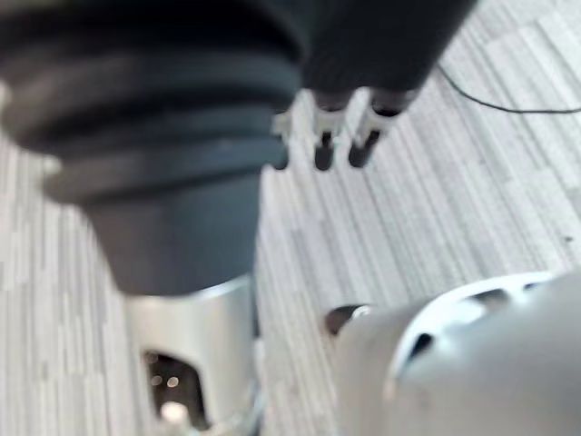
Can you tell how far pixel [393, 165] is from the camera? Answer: 569 millimetres
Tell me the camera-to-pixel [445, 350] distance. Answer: 182 millimetres
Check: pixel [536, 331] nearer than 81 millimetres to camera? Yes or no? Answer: No
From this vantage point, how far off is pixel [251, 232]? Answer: 55 millimetres
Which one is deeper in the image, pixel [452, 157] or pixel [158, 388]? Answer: Pixel [452, 157]
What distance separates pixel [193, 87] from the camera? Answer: 40 millimetres
